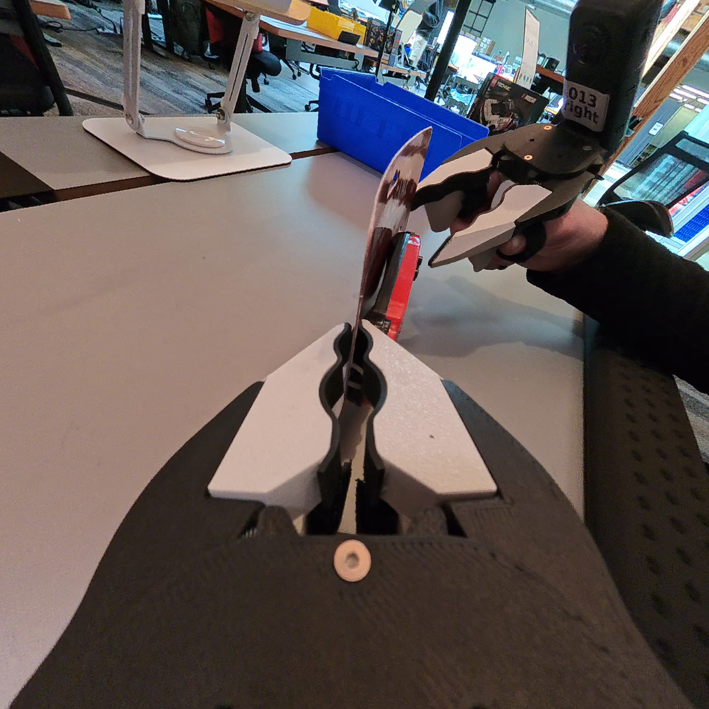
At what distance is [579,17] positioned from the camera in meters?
0.18

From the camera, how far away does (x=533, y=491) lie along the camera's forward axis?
0.06m

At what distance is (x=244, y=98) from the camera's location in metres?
2.07

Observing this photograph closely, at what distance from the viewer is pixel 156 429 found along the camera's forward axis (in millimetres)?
171

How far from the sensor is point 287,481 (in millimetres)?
65

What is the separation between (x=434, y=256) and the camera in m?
0.23

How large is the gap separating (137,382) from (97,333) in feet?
0.16

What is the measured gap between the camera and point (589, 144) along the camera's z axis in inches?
9.11

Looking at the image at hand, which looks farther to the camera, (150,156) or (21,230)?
(150,156)

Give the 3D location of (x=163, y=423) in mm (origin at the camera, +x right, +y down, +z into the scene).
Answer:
(-112, 40, 174)

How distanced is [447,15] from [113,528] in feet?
21.03

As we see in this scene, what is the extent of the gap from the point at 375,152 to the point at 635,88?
41.8 cm

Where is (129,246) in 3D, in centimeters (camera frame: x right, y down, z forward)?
(-19.5, -9.4, 25.7)

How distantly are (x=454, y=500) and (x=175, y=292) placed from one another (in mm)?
254

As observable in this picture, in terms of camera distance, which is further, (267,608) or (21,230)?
(21,230)

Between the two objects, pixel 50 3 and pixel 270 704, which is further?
pixel 50 3

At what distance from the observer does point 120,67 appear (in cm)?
274.0

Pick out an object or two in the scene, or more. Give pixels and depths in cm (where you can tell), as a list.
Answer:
- dark perforated chair [644,498]: 21.3 cm
- card [399,191]
- toy [402,283]: 17.8 cm
